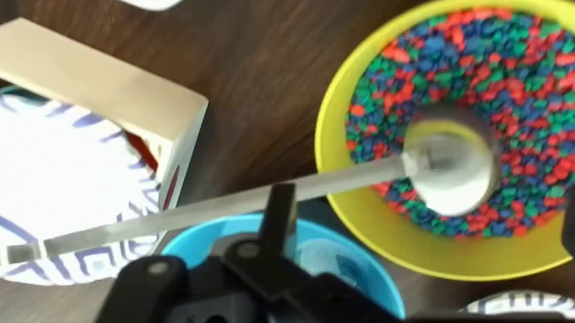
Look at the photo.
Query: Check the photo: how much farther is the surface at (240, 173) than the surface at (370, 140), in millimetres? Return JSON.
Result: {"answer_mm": 83}
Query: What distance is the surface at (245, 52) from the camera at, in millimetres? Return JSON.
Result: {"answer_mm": 319}
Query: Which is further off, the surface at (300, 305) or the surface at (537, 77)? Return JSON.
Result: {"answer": "surface at (537, 77)"}
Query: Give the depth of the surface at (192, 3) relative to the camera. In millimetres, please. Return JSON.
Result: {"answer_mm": 309}
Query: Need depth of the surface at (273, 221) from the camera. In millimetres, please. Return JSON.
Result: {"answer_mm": 133}
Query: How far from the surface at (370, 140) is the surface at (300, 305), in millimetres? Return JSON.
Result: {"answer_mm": 206}
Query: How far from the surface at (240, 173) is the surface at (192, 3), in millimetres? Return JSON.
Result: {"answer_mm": 124}
